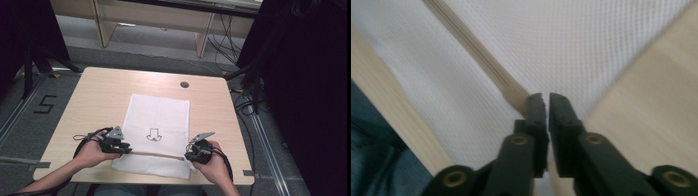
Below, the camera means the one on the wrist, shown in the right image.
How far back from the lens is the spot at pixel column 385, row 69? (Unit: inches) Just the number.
6.8
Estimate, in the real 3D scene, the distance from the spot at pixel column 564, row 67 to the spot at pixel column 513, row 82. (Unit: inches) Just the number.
1.7
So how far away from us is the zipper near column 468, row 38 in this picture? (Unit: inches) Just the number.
6.6
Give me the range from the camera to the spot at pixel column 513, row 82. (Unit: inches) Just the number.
6.1
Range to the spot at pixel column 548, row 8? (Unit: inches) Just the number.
6.6
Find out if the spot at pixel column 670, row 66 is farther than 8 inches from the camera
no
